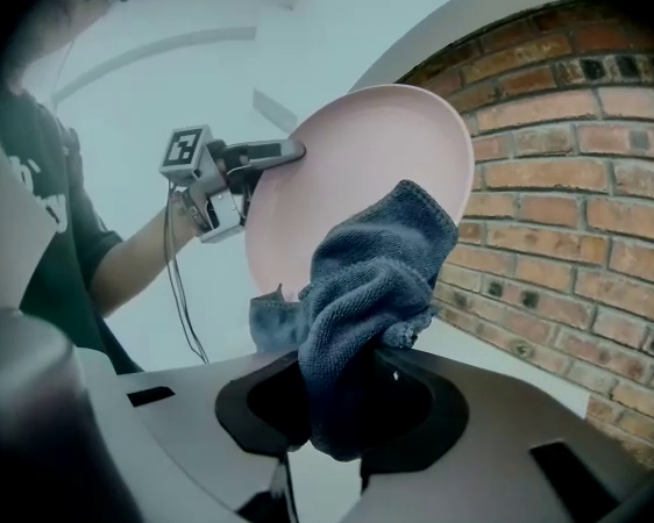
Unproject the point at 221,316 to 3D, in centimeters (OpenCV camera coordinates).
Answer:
(-41.6, 21.7, 63.4)

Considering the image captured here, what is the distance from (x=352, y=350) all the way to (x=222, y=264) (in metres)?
0.691

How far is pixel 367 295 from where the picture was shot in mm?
84

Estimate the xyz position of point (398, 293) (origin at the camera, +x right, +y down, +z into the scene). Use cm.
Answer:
(3.6, 1.6, 8.5)

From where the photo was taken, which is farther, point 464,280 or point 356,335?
point 464,280

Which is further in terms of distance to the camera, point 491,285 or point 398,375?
point 491,285

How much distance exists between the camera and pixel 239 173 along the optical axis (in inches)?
7.76

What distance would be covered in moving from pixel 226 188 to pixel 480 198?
17.70 inches

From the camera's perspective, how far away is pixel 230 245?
64.0 cm

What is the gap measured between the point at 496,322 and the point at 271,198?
1.697ft

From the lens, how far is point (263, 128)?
0.643 metres

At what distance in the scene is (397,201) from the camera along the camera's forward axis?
8.9 cm

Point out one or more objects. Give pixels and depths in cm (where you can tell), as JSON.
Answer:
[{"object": "plate", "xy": [359, 171]}, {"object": "red brick wall", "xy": [591, 217]}, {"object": "bunched blue cloth", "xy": [363, 299], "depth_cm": 8.4}]

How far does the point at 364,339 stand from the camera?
0.083 meters

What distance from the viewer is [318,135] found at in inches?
8.09

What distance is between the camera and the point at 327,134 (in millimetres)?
202

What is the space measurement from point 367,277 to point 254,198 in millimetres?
201
